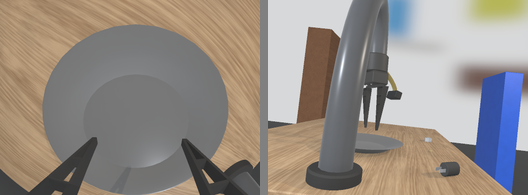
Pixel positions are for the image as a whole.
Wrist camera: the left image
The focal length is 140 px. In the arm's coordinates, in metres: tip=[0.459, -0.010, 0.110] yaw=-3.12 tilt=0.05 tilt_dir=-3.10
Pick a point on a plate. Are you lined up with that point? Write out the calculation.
Plate: pixel (135, 107)
Where the gripper would land: (137, 117)
Error right in the picture ≈ -0.003 m
Error up in the picture ≈ 0.013 m
Picture right, in the arm's axes = (cos(yaw), sin(yaw)) = (cos(-3.12), sin(-3.12)) = (-1.000, -0.022)
Picture up, in the arm's axes = (-sin(yaw), cos(yaw)) = (0.022, -1.000)
Move = error right × picture right + error up × picture up = -0.003 × (-1.000, -0.022) + 0.013 × (0.022, -1.000) = (0.003, -0.013) m
New position = tip + move = (0.459, -0.010) + (0.003, -0.013) = (0.462, -0.023) m
Distance to move = √(0.003² + (-0.013)²) = 0.013 m
Lined up (within 0.02 m)? 0.013 < 0.02, so yes
